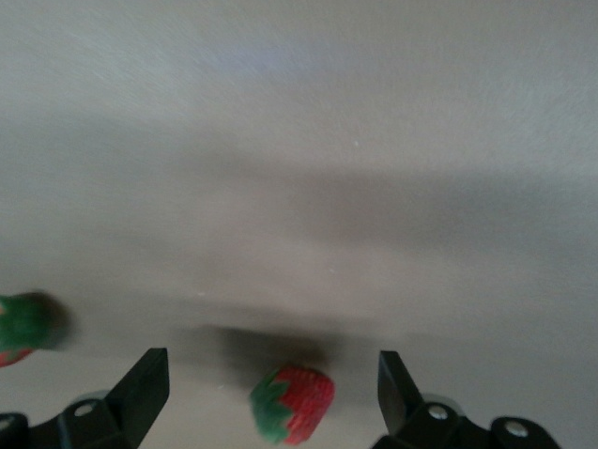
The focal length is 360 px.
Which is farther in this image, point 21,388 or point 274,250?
point 21,388

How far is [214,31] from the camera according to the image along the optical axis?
0.453 feet

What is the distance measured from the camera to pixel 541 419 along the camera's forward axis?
16.7 centimetres

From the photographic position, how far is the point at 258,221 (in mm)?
155

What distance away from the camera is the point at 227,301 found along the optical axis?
6.52 inches

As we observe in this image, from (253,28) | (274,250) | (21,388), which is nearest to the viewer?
(253,28)

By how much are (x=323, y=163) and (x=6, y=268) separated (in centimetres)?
15.8

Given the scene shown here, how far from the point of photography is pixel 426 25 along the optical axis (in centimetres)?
13.1

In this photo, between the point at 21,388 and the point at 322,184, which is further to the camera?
the point at 21,388

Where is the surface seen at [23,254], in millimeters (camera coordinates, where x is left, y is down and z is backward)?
(129, 14, -169)

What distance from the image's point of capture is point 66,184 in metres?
0.16

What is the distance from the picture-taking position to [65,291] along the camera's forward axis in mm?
172

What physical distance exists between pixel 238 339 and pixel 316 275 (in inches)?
1.94

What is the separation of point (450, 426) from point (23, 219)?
0.617ft

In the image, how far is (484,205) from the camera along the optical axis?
0.477 ft

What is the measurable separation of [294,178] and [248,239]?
0.03 meters

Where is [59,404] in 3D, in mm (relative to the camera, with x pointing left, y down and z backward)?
(126, 94, -189)

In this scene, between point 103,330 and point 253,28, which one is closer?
point 253,28

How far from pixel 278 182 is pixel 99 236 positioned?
85 millimetres

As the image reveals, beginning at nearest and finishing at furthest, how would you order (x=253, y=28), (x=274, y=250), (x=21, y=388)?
(x=253, y=28)
(x=274, y=250)
(x=21, y=388)

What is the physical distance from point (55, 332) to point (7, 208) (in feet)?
0.21

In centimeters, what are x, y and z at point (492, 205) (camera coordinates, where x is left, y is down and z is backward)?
(-7.8, -0.8, -14.5)

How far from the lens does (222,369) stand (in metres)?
0.17
